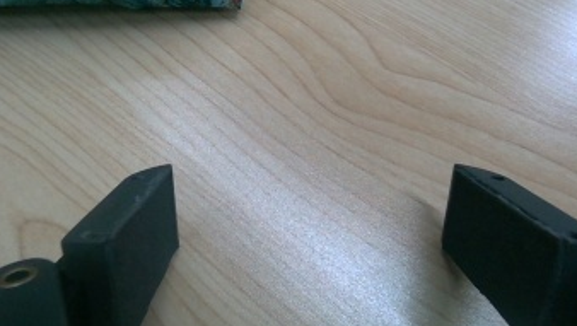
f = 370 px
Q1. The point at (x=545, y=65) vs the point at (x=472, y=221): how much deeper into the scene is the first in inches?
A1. 2.3in.

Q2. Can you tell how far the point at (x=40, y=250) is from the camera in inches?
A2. 4.0in.

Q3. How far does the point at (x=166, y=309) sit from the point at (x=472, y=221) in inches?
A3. 3.1in.

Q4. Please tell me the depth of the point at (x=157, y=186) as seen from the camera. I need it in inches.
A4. 3.1in.

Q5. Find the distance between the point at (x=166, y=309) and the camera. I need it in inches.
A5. 3.8in.

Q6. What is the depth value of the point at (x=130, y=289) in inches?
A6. 2.6in.

